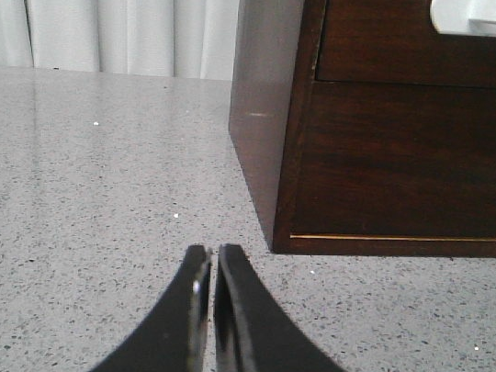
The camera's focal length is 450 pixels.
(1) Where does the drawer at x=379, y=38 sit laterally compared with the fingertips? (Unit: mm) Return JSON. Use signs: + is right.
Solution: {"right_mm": 93}
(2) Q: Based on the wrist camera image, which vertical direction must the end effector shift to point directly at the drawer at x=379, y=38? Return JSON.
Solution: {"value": "up"}
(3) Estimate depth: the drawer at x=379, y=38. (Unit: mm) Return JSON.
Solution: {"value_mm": 252}
